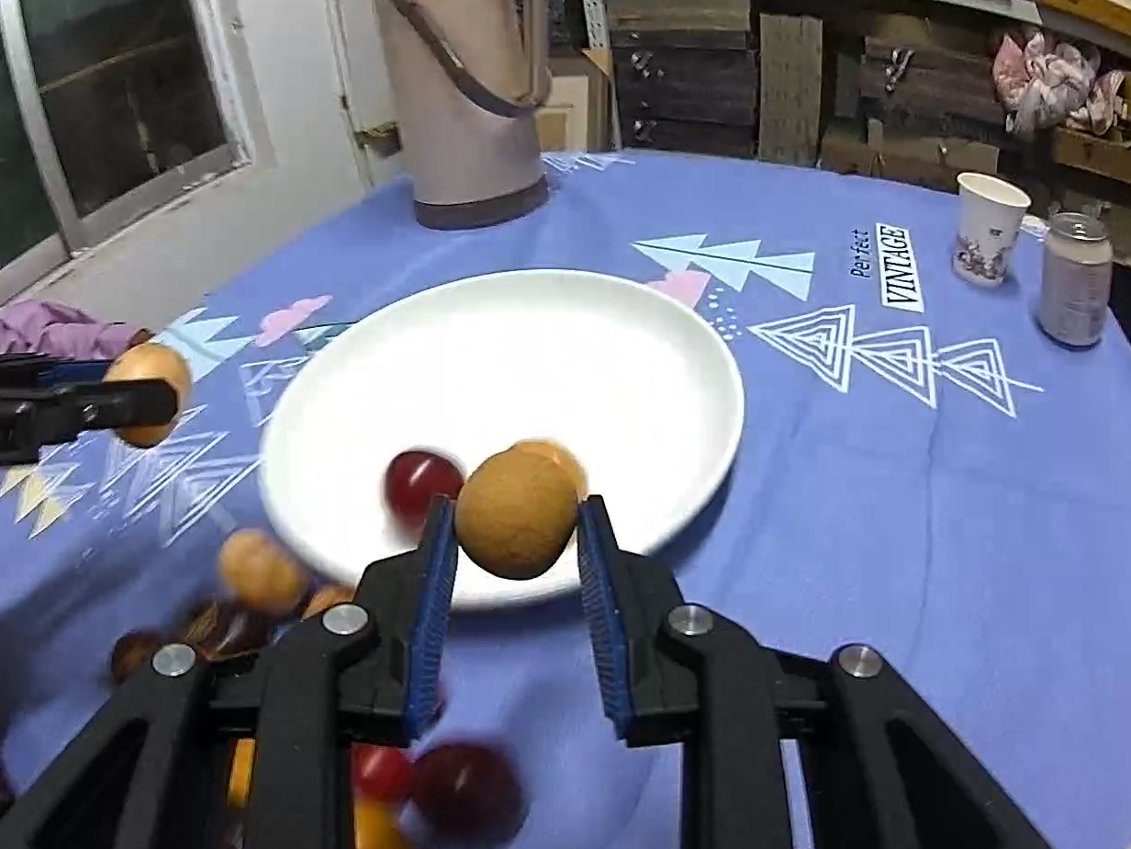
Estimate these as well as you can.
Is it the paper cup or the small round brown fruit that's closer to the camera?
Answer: The small round brown fruit.
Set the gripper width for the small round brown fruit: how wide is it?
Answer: About 0.024 meters.
